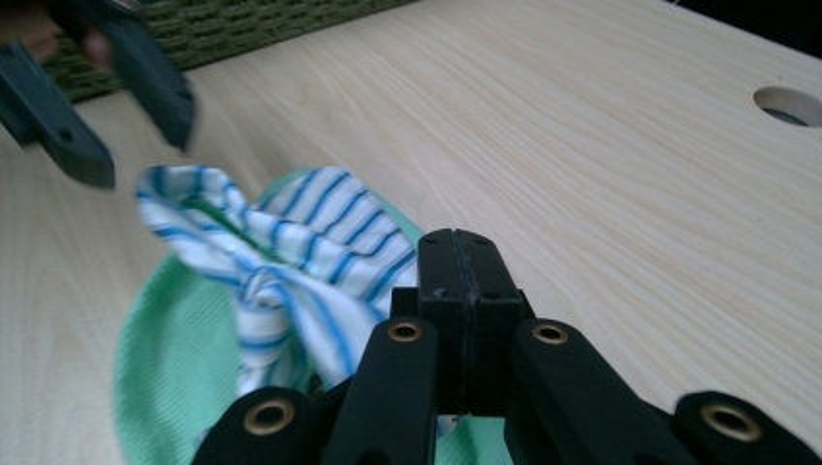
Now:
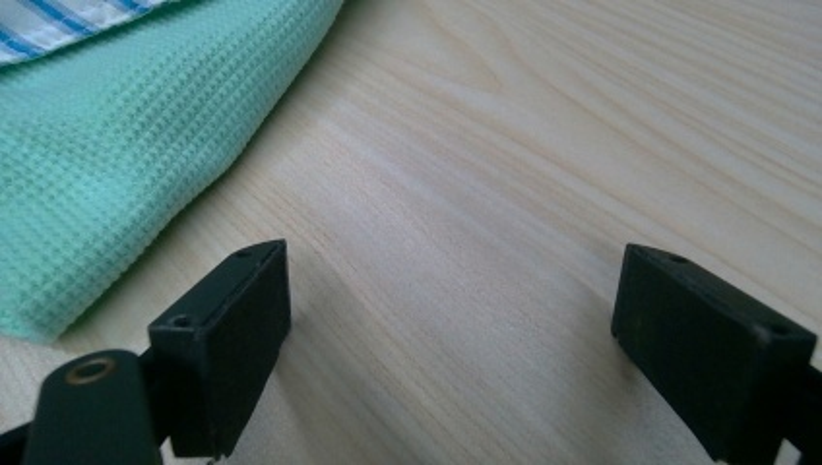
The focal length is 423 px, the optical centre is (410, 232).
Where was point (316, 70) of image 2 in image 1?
hidden
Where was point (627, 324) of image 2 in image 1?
on the gripper
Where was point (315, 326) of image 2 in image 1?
out of view
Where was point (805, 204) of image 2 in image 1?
out of view
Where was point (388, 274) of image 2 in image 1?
out of view
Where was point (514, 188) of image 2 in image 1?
out of view
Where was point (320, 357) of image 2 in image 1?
out of view
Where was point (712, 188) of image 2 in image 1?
out of view
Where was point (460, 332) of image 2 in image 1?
out of view
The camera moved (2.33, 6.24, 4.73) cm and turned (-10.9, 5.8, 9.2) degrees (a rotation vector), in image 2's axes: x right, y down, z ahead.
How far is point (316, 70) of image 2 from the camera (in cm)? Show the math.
Same point in image 1: hidden, so can't triangulate
Estimated depth ≈ 14.6 cm
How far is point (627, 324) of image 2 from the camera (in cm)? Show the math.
Same point in image 1: it moves with the camera, so can't triangulate
Estimated depth ≈ 9.1 cm
